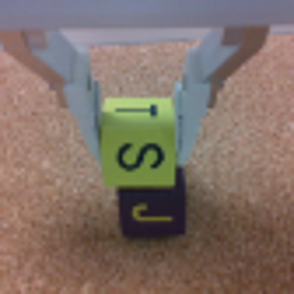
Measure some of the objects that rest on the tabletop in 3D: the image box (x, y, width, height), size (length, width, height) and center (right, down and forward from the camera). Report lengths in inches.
1. dark purple letter block: [119, 168, 67, 70]; [1.4, 0.8, 1.4]; [0.2, 1.4, 8.0] in

